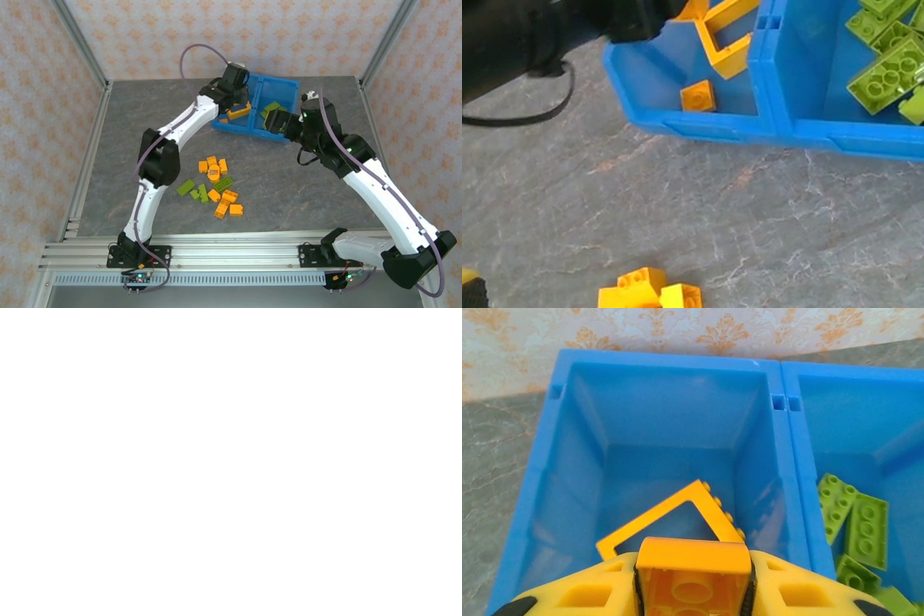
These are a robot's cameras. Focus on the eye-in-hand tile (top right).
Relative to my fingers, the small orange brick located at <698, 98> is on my left.
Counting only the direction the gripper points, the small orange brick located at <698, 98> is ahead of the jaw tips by 37.1 centimetres.
